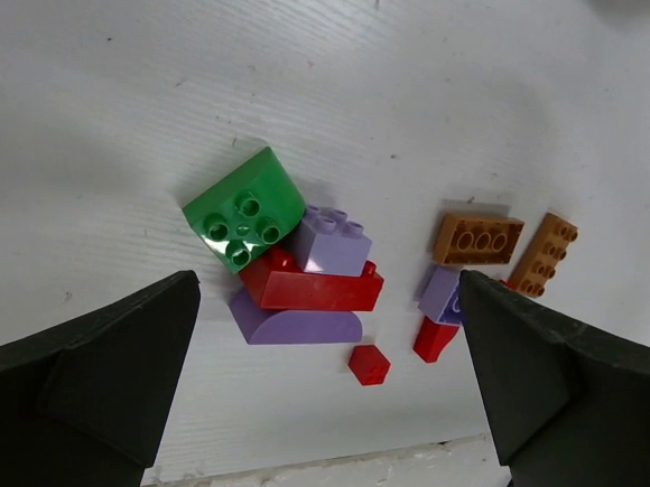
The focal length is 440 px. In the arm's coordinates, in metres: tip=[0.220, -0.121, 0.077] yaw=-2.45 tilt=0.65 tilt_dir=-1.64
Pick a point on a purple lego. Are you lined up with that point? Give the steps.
Purple lego: pixel (261, 326)
Going straight down, the gripper lands at: (276, 228)
Error right in the image ≈ -0.013 m
Error up in the image ≈ -0.042 m
Image right, in the arm's axes = (cos(yaw), sin(yaw)) = (cos(-2.45), sin(-2.45)) = (-0.770, -0.638)
Image up, in the arm's axes = (-sin(yaw), cos(yaw)) = (0.638, -0.770)
Move = error right · image right + error up · image up = -0.013 · (-0.770, -0.638) + (-0.042) · (0.638, -0.770) = (-0.017, 0.041) m
Goal = tip + move = (0.220, -0.121) + (-0.017, 0.041) = (0.203, -0.080) m
Length of the move = √((-0.017)² + 0.041²) = 0.044 m
Lined up (within 0.02 m)? 0.044 ≥ 0.02, so no
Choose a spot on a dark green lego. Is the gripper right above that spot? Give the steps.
Dark green lego: pixel (253, 206)
Going straight down, the gripper lands at: (276, 228)
Error right in the image ≈ -0.008 m
Error up in the image ≈ 0.011 m
Image right, in the arm's axes = (cos(yaw), sin(yaw)) = (cos(-2.45), sin(-2.45)) = (-0.770, -0.638)
Image up, in the arm's axes = (-sin(yaw), cos(yaw)) = (0.638, -0.770)
Move = error right · image right + error up · image up = -0.008 · (-0.770, -0.638) + 0.011 · (0.638, -0.770) = (0.013, -0.003) m
Goal = tip + move = (0.220, -0.121) + (0.013, -0.003) = (0.233, -0.124) m
Length of the move = √(0.013² + (-0.003)²) = 0.013 m
Lined up (within 0.02 m)? 0.013 < 0.02, so yes
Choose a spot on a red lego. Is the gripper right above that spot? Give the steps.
Red lego: pixel (276, 282)
Going straight down, the gripper lands at: (276, 228)
Error right in the image ≈ -0.004 m
Error up in the image ≈ -0.022 m
Image right, in the arm's axes = (cos(yaw), sin(yaw)) = (cos(-2.45), sin(-2.45)) = (-0.770, -0.638)
Image up, in the arm's axes = (-sin(yaw), cos(yaw)) = (0.638, -0.770)
Move = error right · image right + error up · image up = -0.004 · (-0.770, -0.638) + (-0.022) · (0.638, -0.770) = (-0.011, 0.019) m
Goal = tip + move = (0.220, -0.121) + (-0.011, 0.019) = (0.209, -0.102) m
Length of the move = √((-0.011)² + 0.019²) = 0.022 m
Lined up (within 0.02 m)? 0.022 ≥ 0.02, so no
